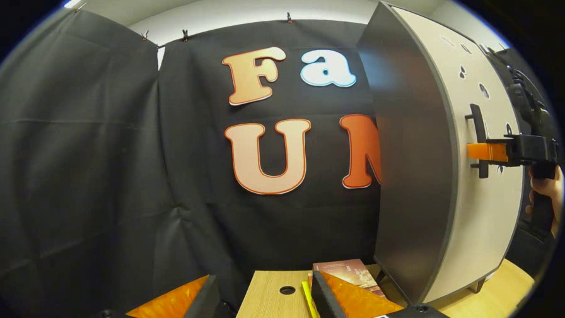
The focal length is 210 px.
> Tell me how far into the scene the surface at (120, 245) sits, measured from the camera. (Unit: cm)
43.0 cm.
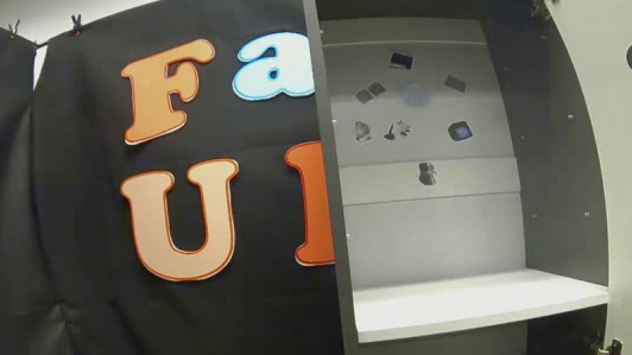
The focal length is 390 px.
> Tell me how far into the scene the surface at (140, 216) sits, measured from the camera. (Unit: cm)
89.8 cm.
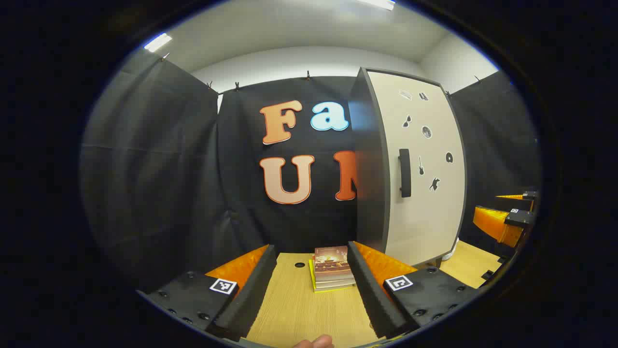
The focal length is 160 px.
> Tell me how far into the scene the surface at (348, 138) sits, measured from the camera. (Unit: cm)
88.4 cm.
